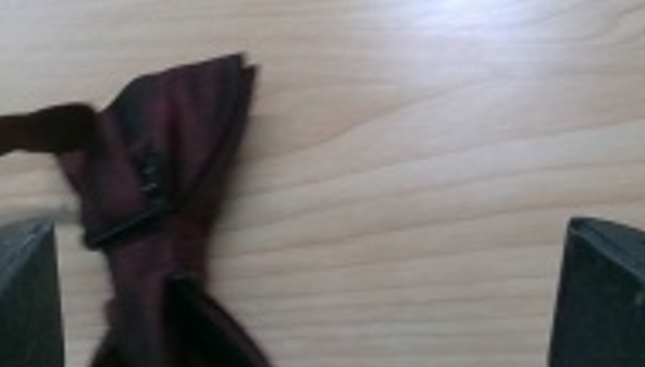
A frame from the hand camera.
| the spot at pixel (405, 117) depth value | 0.198 meters |
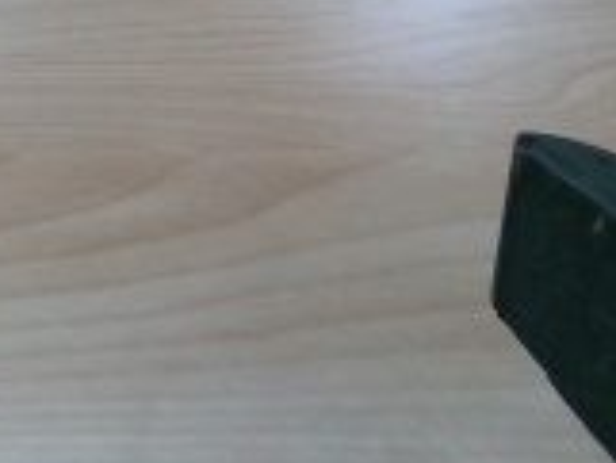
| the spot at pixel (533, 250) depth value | 0.101 meters |
